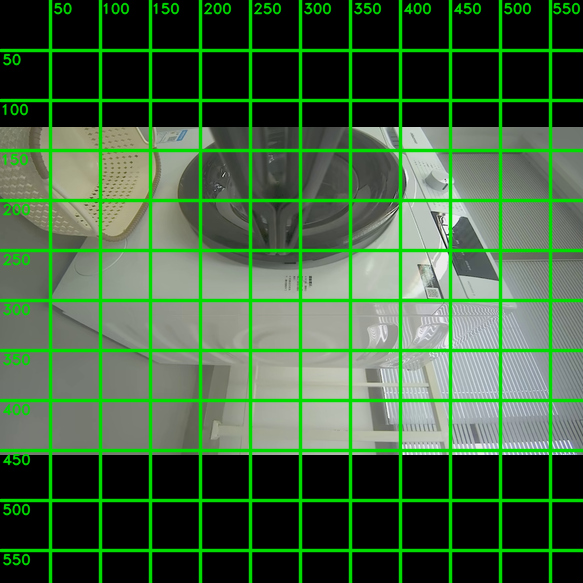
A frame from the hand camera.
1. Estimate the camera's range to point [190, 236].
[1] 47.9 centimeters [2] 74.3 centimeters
[1]
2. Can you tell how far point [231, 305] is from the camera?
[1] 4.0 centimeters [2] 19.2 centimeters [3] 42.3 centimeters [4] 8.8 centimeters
[3]
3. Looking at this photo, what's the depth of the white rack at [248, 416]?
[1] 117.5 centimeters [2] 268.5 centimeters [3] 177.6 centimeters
[1]
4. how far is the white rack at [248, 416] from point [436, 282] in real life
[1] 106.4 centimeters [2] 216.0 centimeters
[1]
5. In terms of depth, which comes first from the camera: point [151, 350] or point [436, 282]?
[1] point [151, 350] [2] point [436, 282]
[2]
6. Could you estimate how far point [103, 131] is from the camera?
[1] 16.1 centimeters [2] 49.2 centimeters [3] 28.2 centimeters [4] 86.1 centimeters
[2]
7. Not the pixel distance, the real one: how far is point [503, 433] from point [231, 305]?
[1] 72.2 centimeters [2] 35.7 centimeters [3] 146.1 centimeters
[3]
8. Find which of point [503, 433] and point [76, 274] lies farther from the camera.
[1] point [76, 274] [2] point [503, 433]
[2]
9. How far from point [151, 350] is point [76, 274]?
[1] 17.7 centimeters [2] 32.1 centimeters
[2]
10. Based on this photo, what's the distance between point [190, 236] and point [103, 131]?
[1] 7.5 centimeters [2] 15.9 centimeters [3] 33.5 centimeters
[3]
